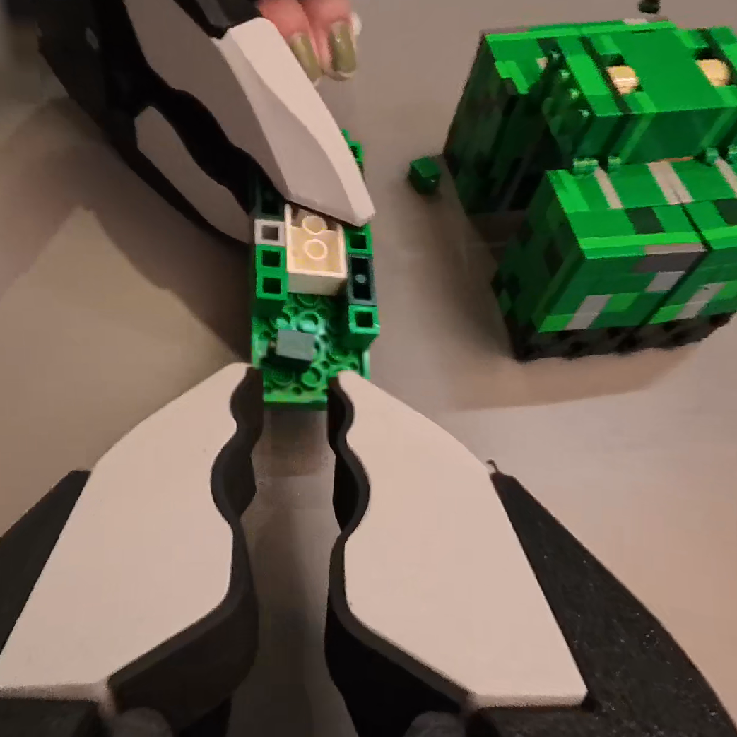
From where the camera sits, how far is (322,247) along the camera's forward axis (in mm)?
156

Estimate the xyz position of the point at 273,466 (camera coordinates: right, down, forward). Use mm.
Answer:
(-30, 30, 165)

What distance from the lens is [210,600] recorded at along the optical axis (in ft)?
0.222

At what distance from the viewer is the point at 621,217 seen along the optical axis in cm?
16.6

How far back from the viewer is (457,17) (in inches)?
11.56

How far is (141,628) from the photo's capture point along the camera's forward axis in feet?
0.207

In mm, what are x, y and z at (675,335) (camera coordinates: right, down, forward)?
(95, -9, 202)

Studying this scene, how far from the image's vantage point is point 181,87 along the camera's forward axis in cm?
16.2

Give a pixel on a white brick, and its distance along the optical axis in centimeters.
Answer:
(316, 257), 15.6 centimeters

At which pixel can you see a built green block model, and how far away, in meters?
(643, 195), 0.172 meters

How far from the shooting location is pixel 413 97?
0.260 meters

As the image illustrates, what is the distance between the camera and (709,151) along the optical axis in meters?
0.180
